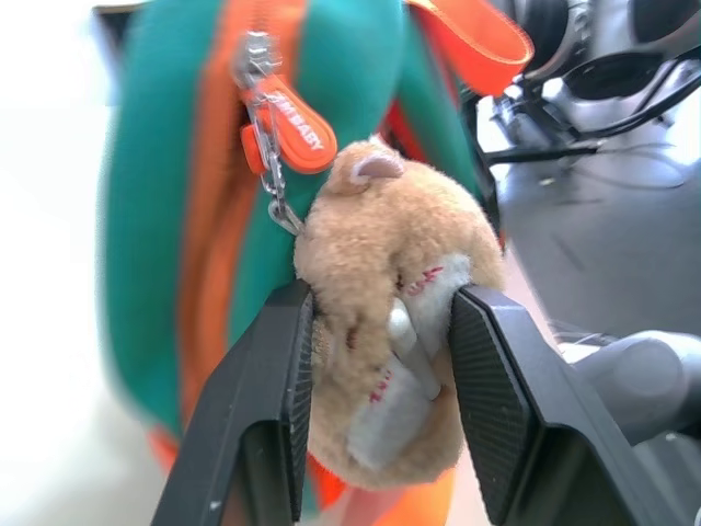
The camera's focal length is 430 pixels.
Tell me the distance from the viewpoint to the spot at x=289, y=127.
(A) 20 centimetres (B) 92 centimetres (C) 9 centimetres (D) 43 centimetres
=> C
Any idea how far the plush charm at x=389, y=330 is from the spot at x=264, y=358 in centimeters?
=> 3 centimetres
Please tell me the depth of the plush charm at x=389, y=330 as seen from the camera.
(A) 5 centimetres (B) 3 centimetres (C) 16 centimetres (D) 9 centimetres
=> D
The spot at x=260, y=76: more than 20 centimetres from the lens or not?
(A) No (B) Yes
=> A
